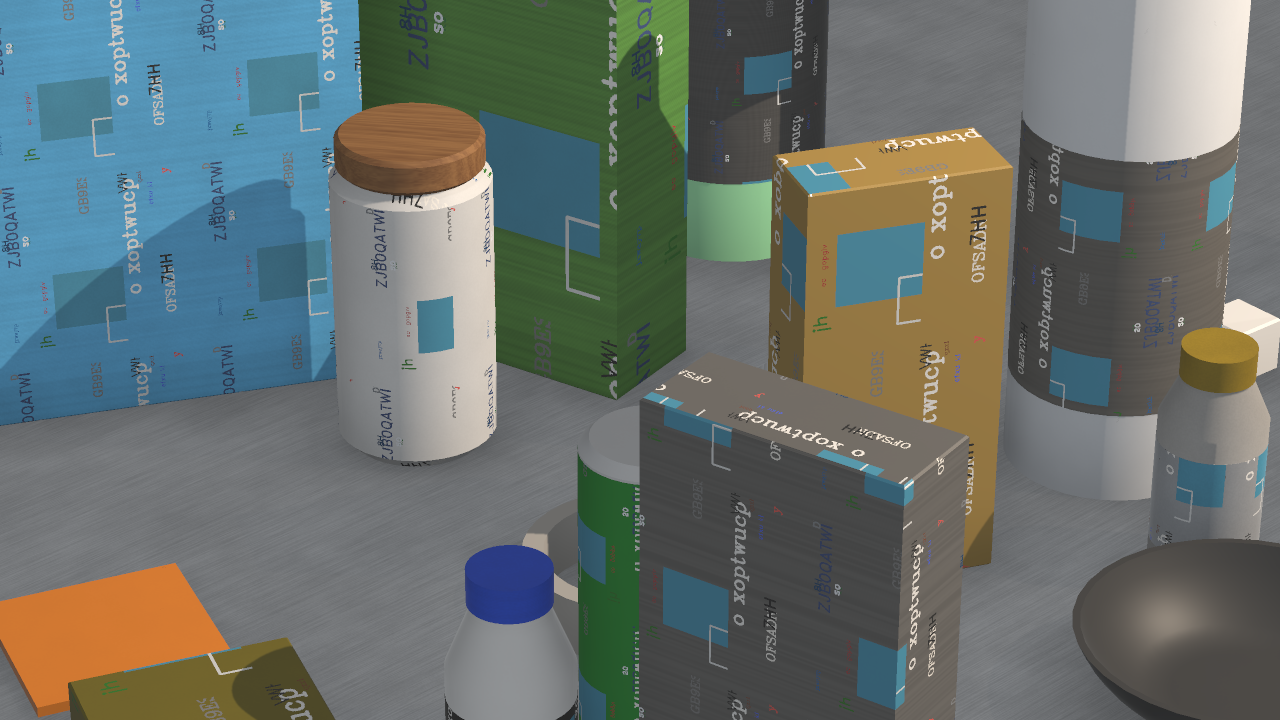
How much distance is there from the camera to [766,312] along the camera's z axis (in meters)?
1.659

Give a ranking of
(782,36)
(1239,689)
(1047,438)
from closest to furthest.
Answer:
(1239,689)
(1047,438)
(782,36)

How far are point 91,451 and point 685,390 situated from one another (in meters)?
0.437

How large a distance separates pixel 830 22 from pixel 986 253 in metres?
0.581

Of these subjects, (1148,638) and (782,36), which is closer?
(1148,638)

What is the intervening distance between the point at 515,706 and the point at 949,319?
27.5cm

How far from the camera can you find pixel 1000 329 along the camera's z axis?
55.66 inches

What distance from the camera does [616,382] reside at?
62.20 inches

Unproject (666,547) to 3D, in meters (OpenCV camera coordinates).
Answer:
(0.009, 0.062, 1.200)

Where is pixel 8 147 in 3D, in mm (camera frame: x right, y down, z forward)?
(-261, -88, 1505)

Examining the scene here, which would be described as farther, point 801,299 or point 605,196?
point 605,196

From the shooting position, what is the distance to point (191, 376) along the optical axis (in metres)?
1.579

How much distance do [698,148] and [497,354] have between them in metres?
0.147

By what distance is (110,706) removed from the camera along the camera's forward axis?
4.333 feet

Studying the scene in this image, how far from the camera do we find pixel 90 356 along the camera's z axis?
1.560 meters

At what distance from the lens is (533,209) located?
5.140 ft

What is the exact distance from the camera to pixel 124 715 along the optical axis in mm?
1316
